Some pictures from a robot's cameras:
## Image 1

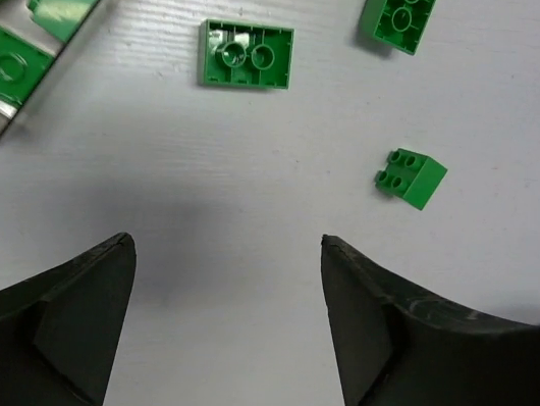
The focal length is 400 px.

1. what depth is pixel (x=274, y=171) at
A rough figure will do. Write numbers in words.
twenty-six centimetres
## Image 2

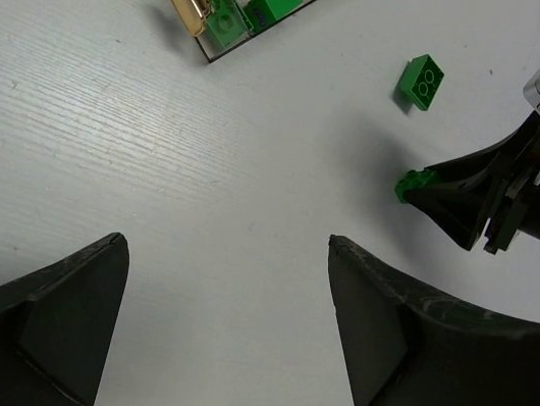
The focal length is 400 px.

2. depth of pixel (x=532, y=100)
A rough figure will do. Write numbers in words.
twenty-seven centimetres
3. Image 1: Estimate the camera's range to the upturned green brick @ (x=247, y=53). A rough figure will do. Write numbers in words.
twenty-one centimetres
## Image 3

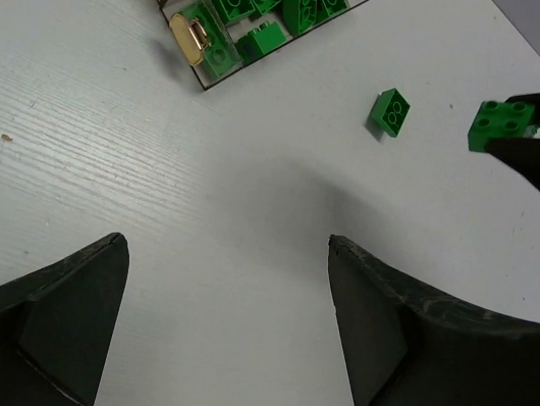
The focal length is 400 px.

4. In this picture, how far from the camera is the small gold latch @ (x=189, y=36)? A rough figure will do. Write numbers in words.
twenty-nine centimetres
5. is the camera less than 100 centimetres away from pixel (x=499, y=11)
yep
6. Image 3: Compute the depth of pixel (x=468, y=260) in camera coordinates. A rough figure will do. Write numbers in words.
fifty-six centimetres
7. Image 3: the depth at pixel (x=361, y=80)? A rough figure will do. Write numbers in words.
forty-six centimetres
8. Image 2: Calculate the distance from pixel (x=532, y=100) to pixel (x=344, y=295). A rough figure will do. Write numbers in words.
twenty-two centimetres
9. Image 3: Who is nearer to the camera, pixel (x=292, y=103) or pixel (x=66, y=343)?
pixel (x=66, y=343)
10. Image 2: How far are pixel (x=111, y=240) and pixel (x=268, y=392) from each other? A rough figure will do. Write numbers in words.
twenty-seven centimetres
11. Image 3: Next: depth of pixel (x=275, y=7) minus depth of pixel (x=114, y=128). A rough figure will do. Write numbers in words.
nine centimetres
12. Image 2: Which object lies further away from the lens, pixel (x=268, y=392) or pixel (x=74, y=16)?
pixel (x=268, y=392)
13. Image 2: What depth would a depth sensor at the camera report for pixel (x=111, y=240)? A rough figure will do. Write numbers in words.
thirteen centimetres
